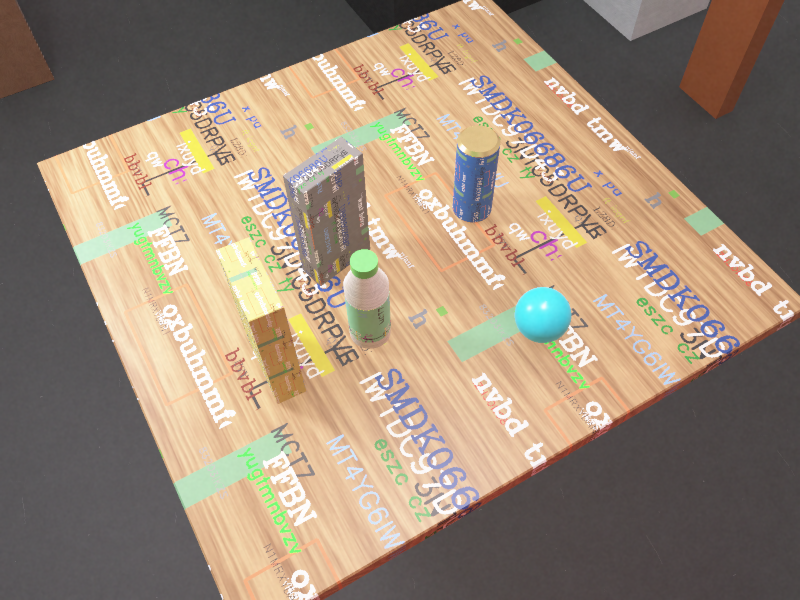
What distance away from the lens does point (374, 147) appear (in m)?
1.10

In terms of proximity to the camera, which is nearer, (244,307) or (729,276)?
(244,307)

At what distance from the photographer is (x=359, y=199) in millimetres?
907

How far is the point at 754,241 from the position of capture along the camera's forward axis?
1.88 metres

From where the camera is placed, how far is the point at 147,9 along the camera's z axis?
7.922ft

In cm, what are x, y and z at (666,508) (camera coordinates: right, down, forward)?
(53.5, 41.8, 152.3)

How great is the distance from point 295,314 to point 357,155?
0.729ft

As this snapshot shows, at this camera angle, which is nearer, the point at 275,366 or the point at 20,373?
the point at 275,366

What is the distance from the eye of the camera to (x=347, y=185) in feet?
2.85

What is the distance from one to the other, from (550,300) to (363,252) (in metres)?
0.23

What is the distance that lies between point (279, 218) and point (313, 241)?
16.0 centimetres

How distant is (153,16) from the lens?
94.29 inches

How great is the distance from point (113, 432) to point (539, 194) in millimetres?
1083

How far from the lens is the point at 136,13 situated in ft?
7.89

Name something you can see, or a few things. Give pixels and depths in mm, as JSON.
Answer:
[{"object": "ball", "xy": [543, 315], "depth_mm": 872}, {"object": "can", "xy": [475, 173], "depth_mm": 939}]

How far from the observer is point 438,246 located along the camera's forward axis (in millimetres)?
1004

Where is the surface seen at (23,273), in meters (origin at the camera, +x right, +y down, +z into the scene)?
(-0.923, -0.065, 1.861)

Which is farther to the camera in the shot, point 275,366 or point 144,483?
point 144,483
